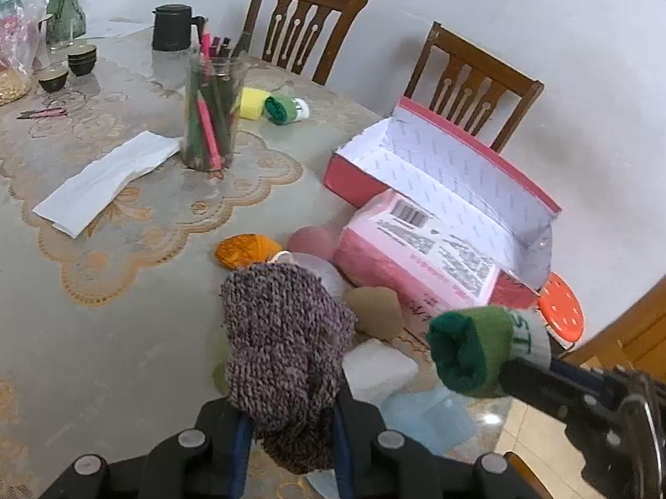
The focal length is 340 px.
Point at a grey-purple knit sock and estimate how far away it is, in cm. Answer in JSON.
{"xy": [289, 331], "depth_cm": 10.8}
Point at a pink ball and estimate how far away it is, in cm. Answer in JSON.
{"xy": [311, 240], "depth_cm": 28.6}
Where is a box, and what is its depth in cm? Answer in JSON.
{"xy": [479, 199], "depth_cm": 42.8}
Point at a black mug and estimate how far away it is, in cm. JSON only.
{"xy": [174, 19], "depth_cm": 55.0}
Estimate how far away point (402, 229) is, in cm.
29.6
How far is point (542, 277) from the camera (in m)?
0.318
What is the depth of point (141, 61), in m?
0.553
